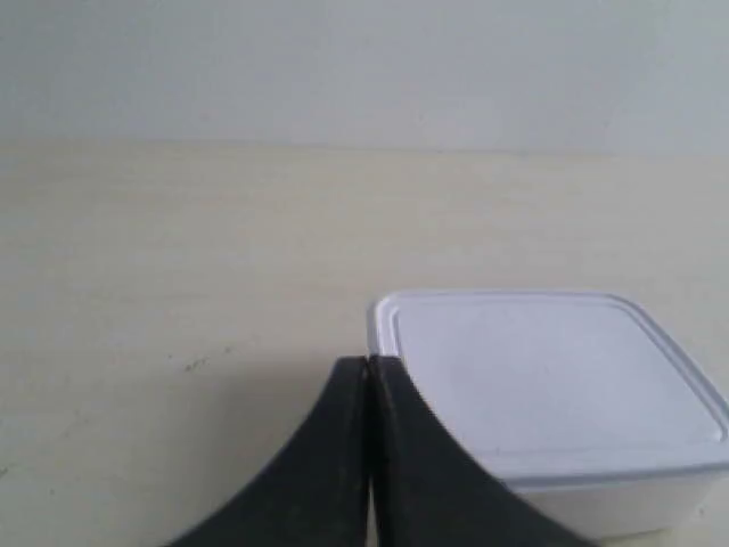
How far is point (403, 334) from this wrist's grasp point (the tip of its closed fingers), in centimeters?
20.3

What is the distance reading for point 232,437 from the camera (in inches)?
12.81

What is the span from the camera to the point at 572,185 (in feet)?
2.222

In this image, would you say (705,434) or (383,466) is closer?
(383,466)

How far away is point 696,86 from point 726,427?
1.839ft

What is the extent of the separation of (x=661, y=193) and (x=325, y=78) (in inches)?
16.76

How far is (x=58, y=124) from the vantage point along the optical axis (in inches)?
24.50

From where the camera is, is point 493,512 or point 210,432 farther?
point 210,432

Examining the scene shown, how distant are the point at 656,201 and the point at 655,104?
13.8 cm

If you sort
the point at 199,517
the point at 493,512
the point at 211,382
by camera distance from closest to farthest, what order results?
the point at 493,512, the point at 199,517, the point at 211,382

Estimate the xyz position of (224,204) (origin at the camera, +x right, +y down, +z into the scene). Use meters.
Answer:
(-0.135, -0.043, 0.550)

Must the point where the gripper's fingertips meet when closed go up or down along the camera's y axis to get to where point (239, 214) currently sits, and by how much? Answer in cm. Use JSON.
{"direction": "up", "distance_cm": 6.4}

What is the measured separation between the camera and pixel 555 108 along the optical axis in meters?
0.698

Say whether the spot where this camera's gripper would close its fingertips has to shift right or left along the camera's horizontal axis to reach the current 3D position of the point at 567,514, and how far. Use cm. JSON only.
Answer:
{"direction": "right", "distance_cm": 10.3}

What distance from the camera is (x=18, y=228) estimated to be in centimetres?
48.1

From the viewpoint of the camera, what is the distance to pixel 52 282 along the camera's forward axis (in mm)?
426

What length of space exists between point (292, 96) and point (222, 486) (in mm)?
453

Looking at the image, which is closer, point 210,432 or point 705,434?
point 705,434

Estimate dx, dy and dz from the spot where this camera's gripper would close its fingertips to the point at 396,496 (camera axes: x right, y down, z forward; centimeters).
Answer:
(0.3, -0.2, -5.1)

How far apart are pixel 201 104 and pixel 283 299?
0.996ft

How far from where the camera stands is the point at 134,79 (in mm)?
605

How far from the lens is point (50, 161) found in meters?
0.587

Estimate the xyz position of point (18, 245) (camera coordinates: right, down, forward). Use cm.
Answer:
(-27.9, -0.2, 46.1)

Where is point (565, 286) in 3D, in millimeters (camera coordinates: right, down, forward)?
(178, 34, 494)

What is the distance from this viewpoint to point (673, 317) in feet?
1.551

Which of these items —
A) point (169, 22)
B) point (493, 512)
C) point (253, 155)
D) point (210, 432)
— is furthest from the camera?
point (253, 155)

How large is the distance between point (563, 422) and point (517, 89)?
48.9 cm
